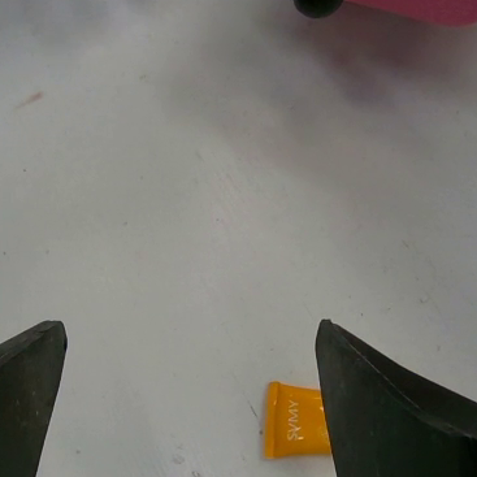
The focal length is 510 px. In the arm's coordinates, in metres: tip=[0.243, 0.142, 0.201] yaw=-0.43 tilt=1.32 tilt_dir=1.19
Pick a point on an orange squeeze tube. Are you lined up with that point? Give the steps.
Orange squeeze tube: pixel (295, 420)
Spot straight below the gripper: (255, 427)
Gap right in the image: about 0.026 m
Gap up in the image: about 0.002 m
Image right, in the arm's axes = (cos(yaw), sin(yaw)) = (cos(-0.43), sin(-0.43)) = (0.909, -0.417)
Image up, in the arm's axes = (-sin(yaw), cos(yaw)) = (0.417, 0.909)
Move = gap right * image right + gap up * image up = 0.026 * (0.909, -0.417) + 0.002 * (0.417, 0.909) = (0.024, -0.009) m
New position = tip + move = (0.243, 0.142) + (0.024, -0.009) = (0.267, 0.133) m
Length of the move = sqrt(0.024^2 + (-0.009)^2) = 0.026 m
Lined up (within 0.02 m)? 0.026 >= 0.02, so no
